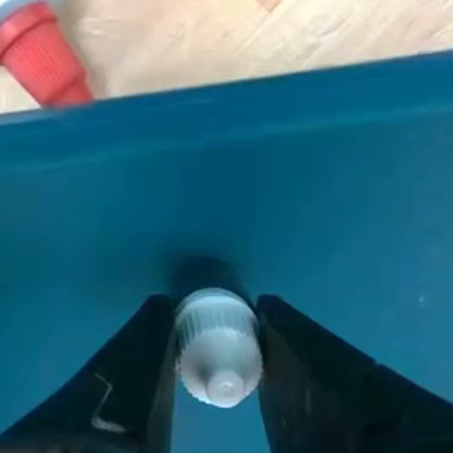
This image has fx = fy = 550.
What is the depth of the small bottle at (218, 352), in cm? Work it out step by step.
True size ~ 2.1 cm
Opposite edges: (216, 288), (221, 406)
Size in pixels = sqrt((221 - 216)**2 + (406 - 288)**2) = 118 px
Distance = focal length * true size / size in pixels = 550 * 2.1 / 118 = 9.8 cm
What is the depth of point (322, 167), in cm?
12.5
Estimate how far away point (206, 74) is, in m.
0.123
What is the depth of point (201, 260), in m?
0.130
